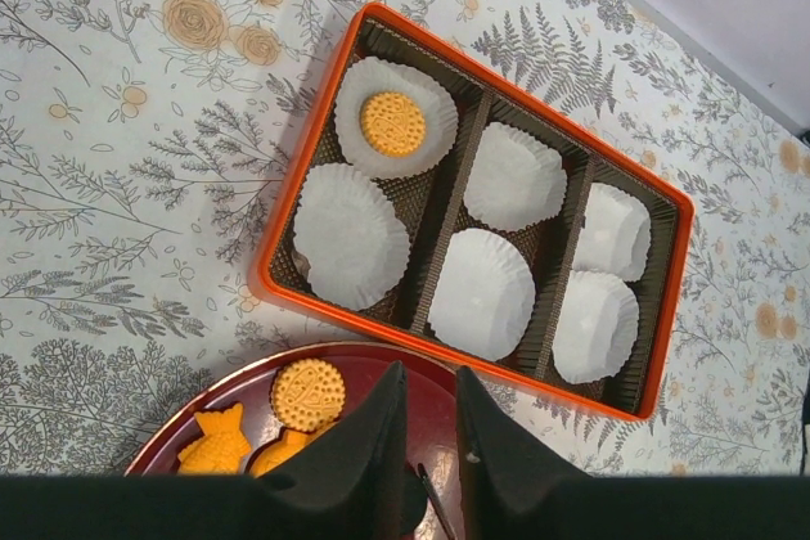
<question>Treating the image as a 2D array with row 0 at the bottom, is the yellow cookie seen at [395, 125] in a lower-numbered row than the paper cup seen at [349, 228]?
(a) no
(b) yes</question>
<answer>a</answer>
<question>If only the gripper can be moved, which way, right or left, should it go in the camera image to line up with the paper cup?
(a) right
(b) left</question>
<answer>b</answer>
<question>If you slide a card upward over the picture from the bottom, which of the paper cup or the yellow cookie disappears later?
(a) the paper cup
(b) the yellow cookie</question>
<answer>b</answer>
